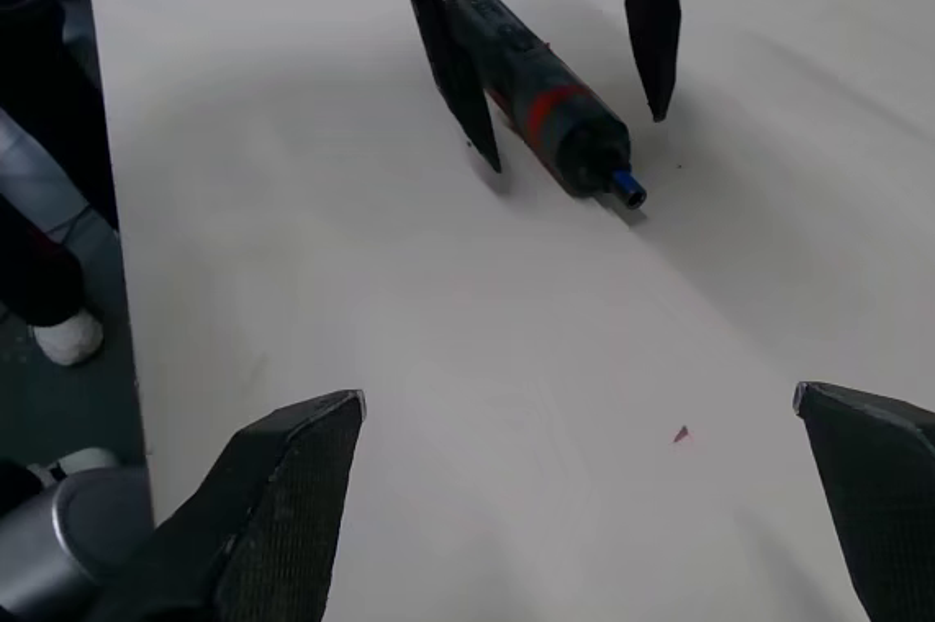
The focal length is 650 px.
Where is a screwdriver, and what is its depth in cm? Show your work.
Location: (562, 120)
Edge pixels: (516, 126), (573, 73)
Span in pixels = sqrt((573 - 516)^2 + (126 - 73)^2) = 78 px
Physical span ≈ 3.3 cm
Distance = focal length * physical span / span in pixels = 650 * 3.3 / 78 = 27.5 cm
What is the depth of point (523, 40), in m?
0.297
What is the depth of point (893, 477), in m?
0.077
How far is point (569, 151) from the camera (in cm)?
26.5
